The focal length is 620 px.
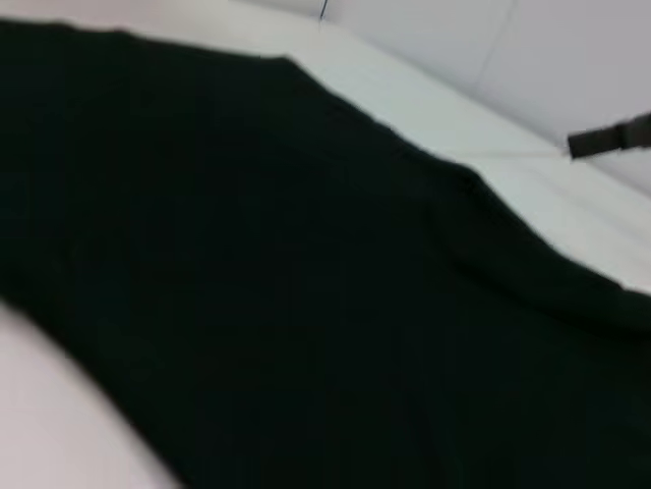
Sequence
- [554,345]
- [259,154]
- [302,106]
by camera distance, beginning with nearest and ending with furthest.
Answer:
[554,345] < [259,154] < [302,106]

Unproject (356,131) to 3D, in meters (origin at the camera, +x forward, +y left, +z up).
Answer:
(0.702, -0.043, 0.132)

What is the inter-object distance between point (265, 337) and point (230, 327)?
0.064ft

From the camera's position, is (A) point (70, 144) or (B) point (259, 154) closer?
(A) point (70, 144)

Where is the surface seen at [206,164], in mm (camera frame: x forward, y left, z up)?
(492, 88, 66)

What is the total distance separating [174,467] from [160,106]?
396mm

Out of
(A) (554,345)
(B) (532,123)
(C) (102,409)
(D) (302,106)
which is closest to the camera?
(C) (102,409)

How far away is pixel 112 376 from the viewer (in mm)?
271

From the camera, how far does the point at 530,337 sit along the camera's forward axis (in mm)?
434

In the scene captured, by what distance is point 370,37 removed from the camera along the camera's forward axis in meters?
1.24

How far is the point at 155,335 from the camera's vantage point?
0.30 meters

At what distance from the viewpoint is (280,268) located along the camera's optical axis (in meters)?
0.40

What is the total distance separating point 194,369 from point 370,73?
854 mm

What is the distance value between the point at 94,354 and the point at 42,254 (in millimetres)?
77

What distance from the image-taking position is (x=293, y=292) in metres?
0.38

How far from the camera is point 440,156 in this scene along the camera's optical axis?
766 mm

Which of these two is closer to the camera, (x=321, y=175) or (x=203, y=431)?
(x=203, y=431)

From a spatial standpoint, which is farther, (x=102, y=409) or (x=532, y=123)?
(x=532, y=123)

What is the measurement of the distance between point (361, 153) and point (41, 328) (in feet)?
1.37

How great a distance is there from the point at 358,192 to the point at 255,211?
12.7 centimetres

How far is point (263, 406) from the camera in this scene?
0.28m

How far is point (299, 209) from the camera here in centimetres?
48.0

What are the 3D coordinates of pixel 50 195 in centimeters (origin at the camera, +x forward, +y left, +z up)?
(37.8, 16.2, 3.2)
